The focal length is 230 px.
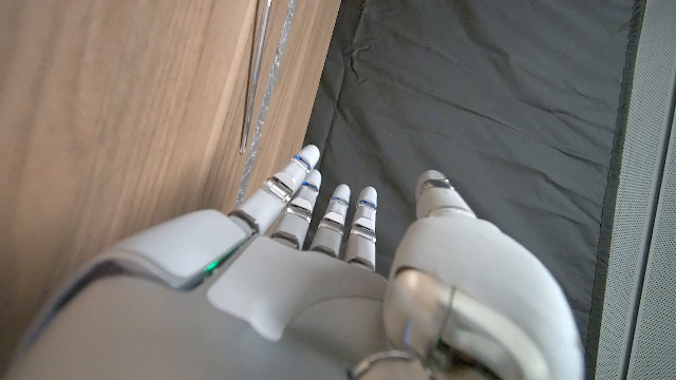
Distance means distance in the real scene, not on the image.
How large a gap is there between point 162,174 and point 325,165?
1.310ft

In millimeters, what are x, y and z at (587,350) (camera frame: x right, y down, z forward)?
(605, 349, 580)

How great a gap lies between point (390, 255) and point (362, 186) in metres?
0.16

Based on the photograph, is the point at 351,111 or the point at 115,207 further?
the point at 351,111

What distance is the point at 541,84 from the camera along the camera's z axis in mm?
619

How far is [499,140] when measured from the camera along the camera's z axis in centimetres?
59.0

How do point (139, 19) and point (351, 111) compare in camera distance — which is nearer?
point (139, 19)

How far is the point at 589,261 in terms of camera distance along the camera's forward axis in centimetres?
59.8

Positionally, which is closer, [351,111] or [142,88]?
[142,88]

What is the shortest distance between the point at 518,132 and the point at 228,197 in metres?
0.69

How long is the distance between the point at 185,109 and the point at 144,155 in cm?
3.8

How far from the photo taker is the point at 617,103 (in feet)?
2.12

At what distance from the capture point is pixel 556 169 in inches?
23.86

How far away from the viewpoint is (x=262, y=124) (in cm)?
27.2

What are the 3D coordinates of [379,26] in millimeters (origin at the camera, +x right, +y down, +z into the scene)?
(90, -384, 570)

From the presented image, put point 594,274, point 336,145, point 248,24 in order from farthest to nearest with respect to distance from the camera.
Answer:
point 594,274 > point 336,145 > point 248,24

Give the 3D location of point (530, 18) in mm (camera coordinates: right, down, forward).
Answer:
(502, -443, 626)

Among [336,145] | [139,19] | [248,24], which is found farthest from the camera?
[336,145]

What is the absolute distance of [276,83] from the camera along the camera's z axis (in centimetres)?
28.3

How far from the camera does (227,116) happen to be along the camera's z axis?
0.20m

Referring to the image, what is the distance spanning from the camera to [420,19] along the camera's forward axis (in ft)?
1.92

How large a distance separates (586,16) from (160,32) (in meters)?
1.01
